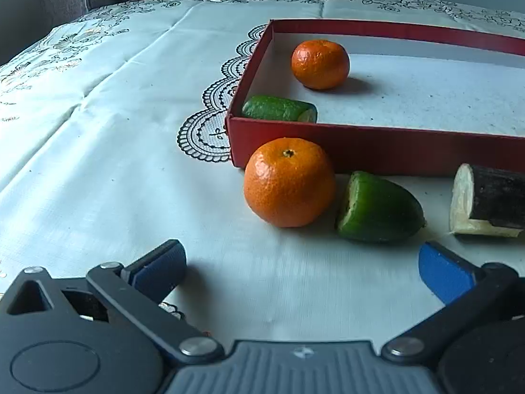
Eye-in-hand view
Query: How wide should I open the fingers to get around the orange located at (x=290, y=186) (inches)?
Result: 1.6 in
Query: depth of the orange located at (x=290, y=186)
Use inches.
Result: 5.9 in
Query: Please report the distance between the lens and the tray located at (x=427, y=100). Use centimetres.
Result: 26.0 cm
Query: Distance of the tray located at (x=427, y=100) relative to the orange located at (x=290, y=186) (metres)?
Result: 0.160 m
